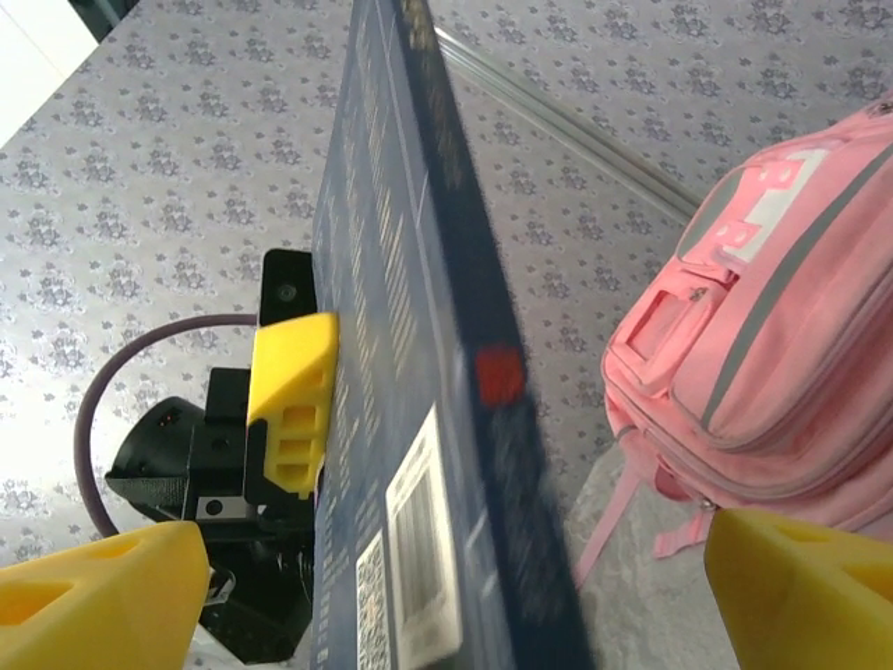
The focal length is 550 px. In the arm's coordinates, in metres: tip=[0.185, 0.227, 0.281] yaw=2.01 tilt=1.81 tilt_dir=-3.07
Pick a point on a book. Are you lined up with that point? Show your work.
Book: at (405, 420)
Going straight down, the gripper lands at: (454, 542)
Offset right in the image ~ 0.014 m, after correcting for the viewing angle (in raw pixels, the point is left of the landing spot)
Offset up in the image ~ -0.006 m, after correcting for the viewing angle (in raw pixels, the point is above the landing spot)
Image right, in the arm's axes = (cos(yaw), sin(yaw)) = (cos(2.01), sin(2.01)) = (-0.425, 0.905)
Image up, in the arm's axes = (-sin(yaw), cos(yaw)) = (-0.905, -0.425)
Move = offset right * image right + offset up * image up = 0.014 * (-0.425, 0.905) + (-0.006) * (-0.905, -0.425) = (-0.001, 0.015) m
Goal = tip + move = (0.185, 0.227) + (-0.001, 0.015) = (0.184, 0.242) m
Distance to move = sqrt((-0.001)**2 + 0.015**2) = 0.015 m
Lined up (within 0.02 m)? 0.015 < 0.02, so yes
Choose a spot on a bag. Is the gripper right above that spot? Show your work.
Bag: at (782, 320)
Going straight down, the gripper lands at: (454, 542)
Offset right in the image ~ 0.148 m
Offset up in the image ~ 0.235 m
Image right, in the arm's axes = (cos(yaw), sin(yaw)) = (cos(2.01), sin(2.01)) = (-0.425, 0.905)
Image up, in the arm's axes = (-sin(yaw), cos(yaw)) = (-0.905, -0.425)
Move = offset right * image right + offset up * image up = 0.148 * (-0.425, 0.905) + 0.235 * (-0.905, -0.425) = (-0.276, 0.034) m
Goal = tip + move = (0.185, 0.227) + (-0.276, 0.034) = (-0.091, 0.261) m
Distance to move = sqrt((-0.276)**2 + 0.034**2) = 0.278 m
Lined up (within 0.02 m)? 0.278 >= 0.02, so no
